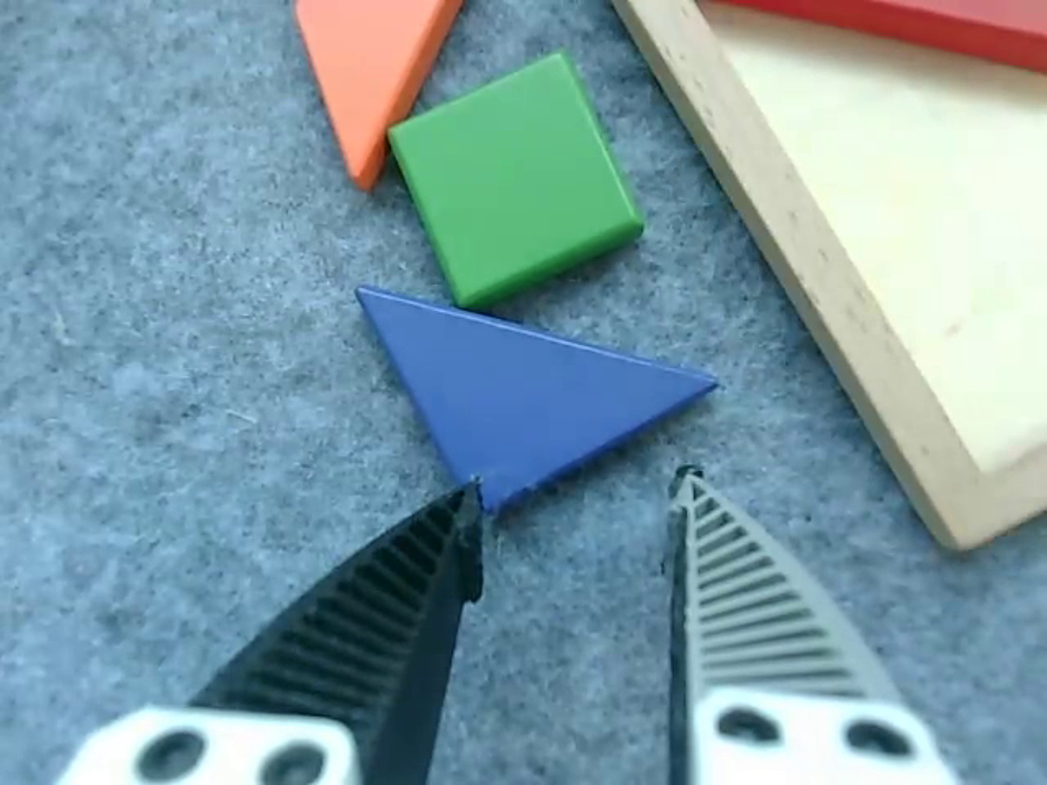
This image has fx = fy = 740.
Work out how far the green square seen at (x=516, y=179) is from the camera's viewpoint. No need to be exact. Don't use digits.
Thirteen centimetres.
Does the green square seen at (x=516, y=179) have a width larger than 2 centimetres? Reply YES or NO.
YES.
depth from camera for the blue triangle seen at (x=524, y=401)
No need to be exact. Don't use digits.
Twelve centimetres.
